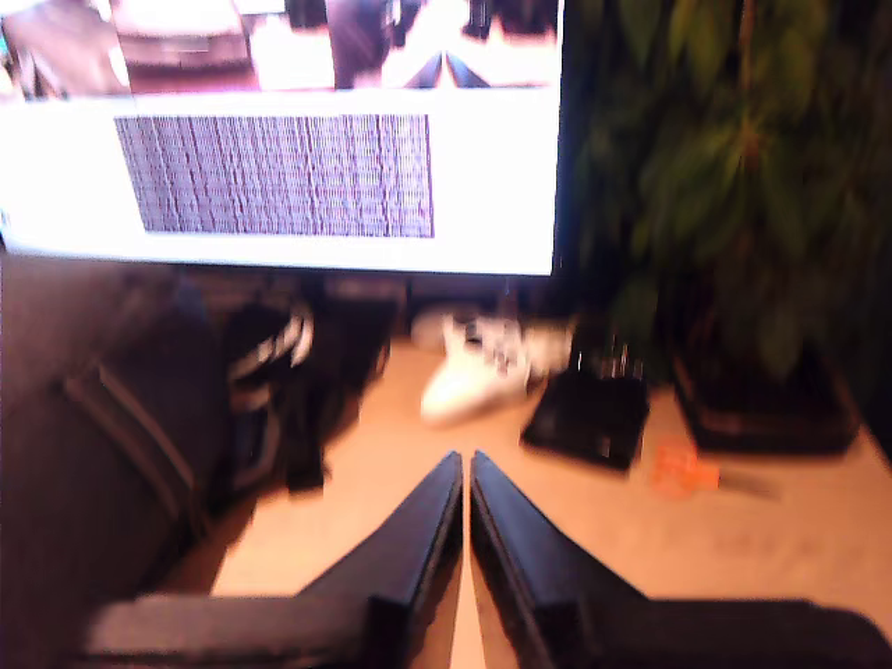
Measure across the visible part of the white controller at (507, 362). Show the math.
Actual size ≈ 12.5 cm
Endpoints: (439, 368), (568, 358)
Size in the image = √((568 - 439)² + (368 - 358)²) = 129 px
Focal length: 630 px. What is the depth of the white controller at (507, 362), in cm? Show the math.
Distance from the camera = focal length × actual size / size in the image = 630 × 12.5 / 129 = 61.0 cm
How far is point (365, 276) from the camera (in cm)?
57.1
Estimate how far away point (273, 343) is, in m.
0.636
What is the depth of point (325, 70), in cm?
48.8
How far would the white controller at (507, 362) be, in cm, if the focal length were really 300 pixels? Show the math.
Distance from the camera = focal length × actual size / size in the image = 300 × 12.5 / 129 = 29.1 cm
